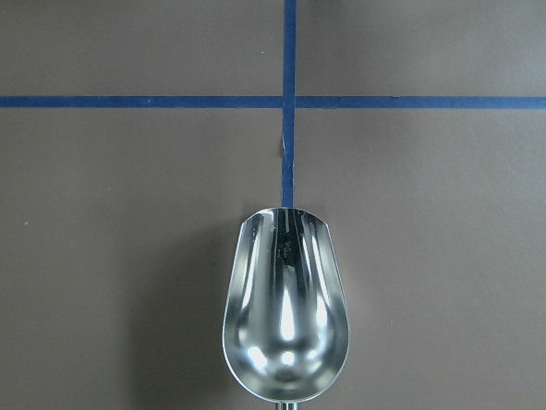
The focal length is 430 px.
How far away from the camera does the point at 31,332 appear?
370mm

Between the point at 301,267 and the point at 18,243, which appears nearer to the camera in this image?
the point at 301,267

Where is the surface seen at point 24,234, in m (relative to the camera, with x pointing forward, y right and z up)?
(0.368, -0.214, -0.025)

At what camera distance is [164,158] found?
0.364 metres

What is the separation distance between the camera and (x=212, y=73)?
36.1 cm

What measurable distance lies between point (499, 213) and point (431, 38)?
6.19 inches

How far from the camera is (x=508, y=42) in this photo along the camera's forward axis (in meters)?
0.354

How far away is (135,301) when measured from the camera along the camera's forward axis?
14.43 inches

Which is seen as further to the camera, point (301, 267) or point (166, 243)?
point (166, 243)

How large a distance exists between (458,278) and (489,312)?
0.127 ft

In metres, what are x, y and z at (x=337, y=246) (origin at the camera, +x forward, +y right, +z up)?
(0.361, 0.055, -0.035)

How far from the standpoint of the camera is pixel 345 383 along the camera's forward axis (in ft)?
1.190

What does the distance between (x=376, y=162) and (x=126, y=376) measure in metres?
0.281

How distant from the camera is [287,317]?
0.334 meters

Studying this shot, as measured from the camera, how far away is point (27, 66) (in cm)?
36.6

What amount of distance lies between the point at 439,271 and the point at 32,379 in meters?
0.362

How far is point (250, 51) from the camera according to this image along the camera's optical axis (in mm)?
360

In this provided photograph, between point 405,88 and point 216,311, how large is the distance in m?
0.247

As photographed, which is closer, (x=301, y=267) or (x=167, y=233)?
(x=301, y=267)

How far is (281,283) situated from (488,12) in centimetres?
28.2

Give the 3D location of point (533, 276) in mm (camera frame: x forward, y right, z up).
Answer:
(356, 219, -60)
